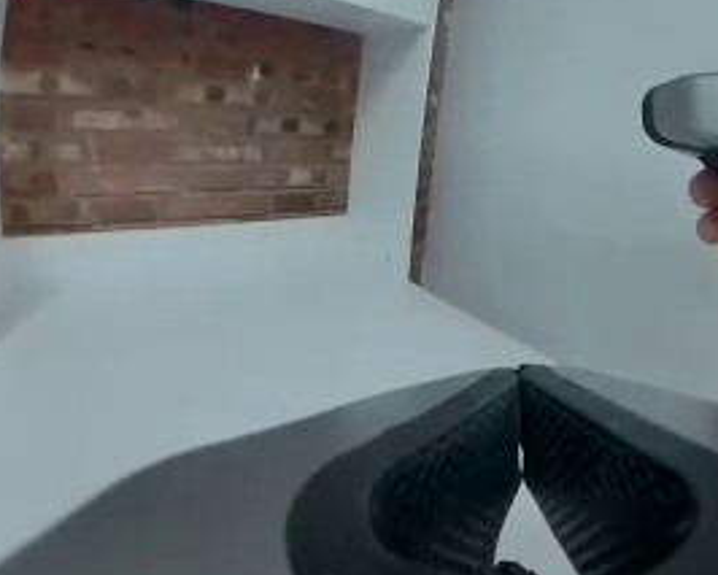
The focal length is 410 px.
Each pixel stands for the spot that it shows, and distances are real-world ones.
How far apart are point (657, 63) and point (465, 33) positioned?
0.561 metres

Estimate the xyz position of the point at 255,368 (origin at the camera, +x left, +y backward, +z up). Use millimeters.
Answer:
(137, -584, -108)

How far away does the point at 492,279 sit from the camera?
3.489 feet

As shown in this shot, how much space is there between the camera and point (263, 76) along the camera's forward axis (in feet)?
2.761

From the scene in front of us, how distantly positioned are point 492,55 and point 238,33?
0.616 meters

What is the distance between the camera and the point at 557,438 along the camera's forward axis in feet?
0.302

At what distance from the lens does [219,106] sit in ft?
2.729

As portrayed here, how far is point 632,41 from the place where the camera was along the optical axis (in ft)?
1.919

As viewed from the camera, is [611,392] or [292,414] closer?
[611,392]

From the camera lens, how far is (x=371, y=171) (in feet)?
2.895

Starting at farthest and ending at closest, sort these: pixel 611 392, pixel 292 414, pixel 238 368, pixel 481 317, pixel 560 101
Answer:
pixel 481 317, pixel 560 101, pixel 238 368, pixel 292 414, pixel 611 392

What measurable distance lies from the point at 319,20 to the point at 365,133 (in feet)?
0.863

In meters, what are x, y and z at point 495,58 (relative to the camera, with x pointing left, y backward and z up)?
(-0.320, -0.884, 0.576)

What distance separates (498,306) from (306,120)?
67.8cm

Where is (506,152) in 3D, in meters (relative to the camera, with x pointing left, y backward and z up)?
(-0.353, -0.928, 0.327)

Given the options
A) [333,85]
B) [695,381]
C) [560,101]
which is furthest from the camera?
[333,85]

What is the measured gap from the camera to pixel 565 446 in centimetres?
8.9

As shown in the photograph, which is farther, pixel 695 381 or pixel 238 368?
pixel 695 381

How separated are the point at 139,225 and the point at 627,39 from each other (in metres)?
1.081

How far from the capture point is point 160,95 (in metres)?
0.770

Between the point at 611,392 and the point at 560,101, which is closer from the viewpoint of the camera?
the point at 611,392

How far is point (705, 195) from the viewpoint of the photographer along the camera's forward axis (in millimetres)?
117

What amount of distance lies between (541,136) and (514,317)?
0.474m
